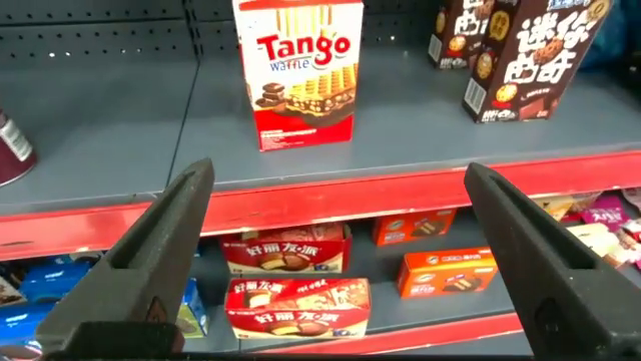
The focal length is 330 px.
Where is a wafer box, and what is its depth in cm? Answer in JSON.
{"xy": [298, 35], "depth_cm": 25.6}
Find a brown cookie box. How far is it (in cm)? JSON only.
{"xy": [539, 34], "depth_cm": 29.9}
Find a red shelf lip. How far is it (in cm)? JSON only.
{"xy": [61, 232], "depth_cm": 27.5}
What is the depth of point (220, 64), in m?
0.472
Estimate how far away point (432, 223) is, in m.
0.684
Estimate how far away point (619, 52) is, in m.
0.425
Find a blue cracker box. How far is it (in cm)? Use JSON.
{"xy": [192, 322], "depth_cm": 52.0}
